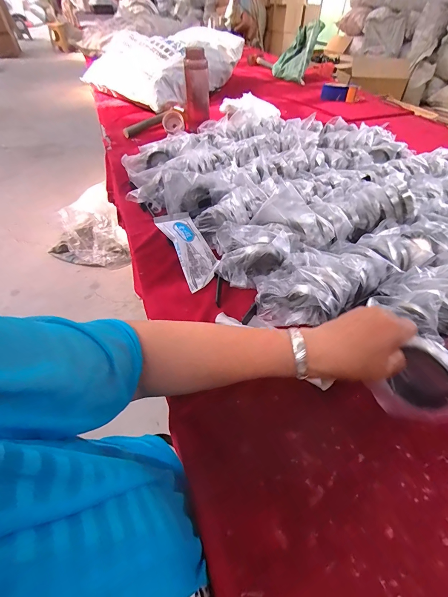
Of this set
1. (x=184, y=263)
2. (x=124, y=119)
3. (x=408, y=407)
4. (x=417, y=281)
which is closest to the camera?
(x=408, y=407)

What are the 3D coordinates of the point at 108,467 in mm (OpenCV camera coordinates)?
(-83, 122, 208)

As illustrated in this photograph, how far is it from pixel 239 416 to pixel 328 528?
0.139 m

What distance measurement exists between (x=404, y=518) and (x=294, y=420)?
0.451 feet

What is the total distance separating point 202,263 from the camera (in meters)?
0.541

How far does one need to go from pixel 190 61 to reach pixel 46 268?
4.567 feet

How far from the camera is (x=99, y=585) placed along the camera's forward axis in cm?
16.5

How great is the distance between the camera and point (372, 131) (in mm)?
818

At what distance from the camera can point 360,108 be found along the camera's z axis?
1.210m

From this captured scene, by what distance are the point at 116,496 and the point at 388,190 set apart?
62.2cm

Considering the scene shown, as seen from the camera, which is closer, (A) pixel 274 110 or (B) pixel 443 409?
(B) pixel 443 409

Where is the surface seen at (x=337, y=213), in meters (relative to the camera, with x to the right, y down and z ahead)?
(0.202, -0.151, 0.513)

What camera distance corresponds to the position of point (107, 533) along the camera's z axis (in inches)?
7.21

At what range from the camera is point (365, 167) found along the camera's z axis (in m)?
0.683

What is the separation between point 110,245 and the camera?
1.690 m

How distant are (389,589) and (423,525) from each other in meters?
0.069

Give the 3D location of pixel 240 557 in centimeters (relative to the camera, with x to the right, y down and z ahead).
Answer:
(1.6, 24.7, 27.6)

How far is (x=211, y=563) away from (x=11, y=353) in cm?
26.7

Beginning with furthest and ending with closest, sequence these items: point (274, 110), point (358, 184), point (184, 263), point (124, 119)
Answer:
1. point (124, 119)
2. point (274, 110)
3. point (358, 184)
4. point (184, 263)

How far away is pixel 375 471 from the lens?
1.056 feet

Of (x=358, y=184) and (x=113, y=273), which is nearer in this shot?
(x=358, y=184)

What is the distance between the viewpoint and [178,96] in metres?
1.198

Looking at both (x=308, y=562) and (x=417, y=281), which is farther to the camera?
(x=417, y=281)
